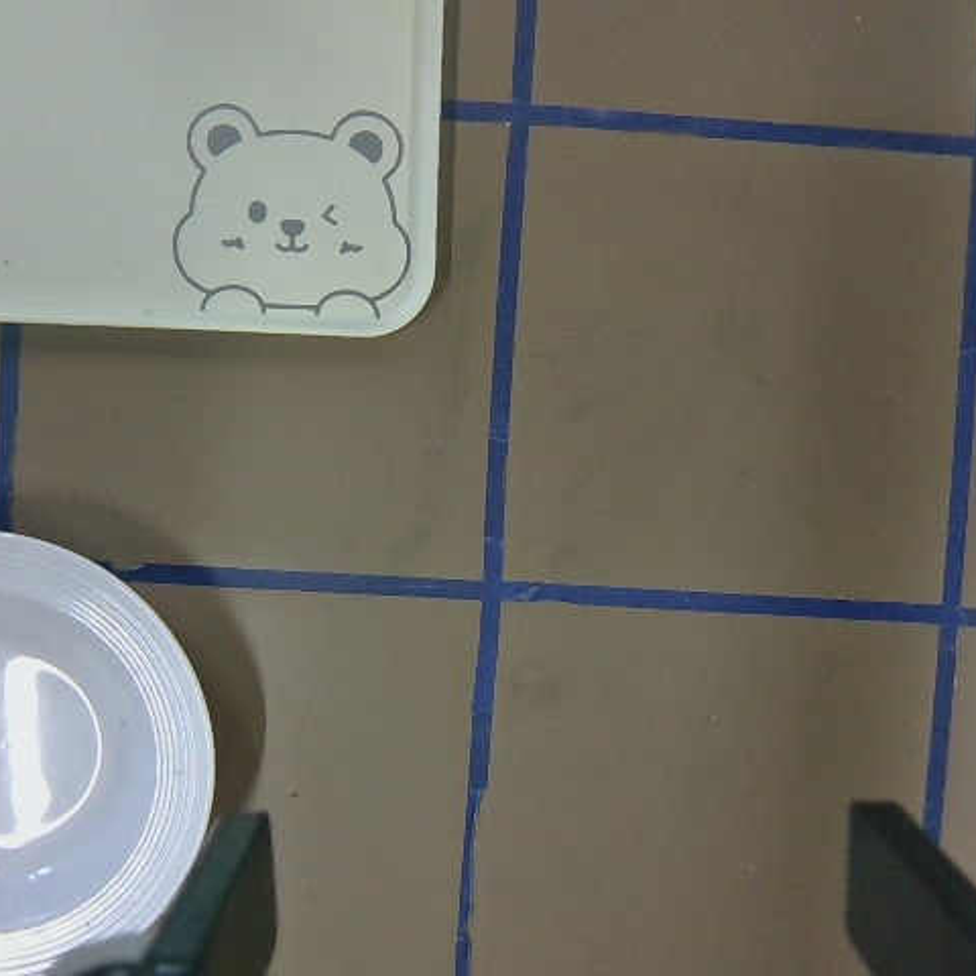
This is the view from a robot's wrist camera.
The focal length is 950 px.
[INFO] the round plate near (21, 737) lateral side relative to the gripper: left
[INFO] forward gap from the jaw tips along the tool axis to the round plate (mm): 301
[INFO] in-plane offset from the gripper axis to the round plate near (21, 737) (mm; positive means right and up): [-244, -101]
